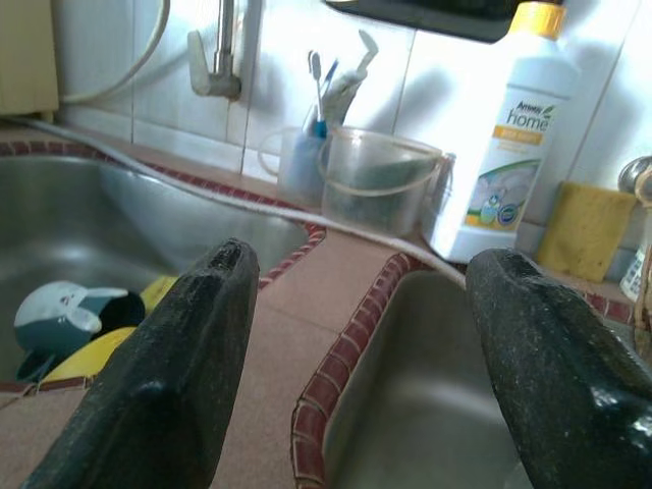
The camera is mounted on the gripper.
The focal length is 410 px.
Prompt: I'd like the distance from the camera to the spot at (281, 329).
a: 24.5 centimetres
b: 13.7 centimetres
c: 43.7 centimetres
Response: a

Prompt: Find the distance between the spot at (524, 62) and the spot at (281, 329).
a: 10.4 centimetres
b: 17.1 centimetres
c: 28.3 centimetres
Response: c

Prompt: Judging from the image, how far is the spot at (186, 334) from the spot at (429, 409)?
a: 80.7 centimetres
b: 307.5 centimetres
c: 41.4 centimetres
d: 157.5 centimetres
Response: c

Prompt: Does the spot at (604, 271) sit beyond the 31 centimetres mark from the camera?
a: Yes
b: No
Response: a

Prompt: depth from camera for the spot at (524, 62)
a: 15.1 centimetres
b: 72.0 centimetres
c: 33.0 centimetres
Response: c

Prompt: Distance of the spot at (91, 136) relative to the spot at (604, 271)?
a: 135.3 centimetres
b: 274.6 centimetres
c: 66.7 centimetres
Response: c

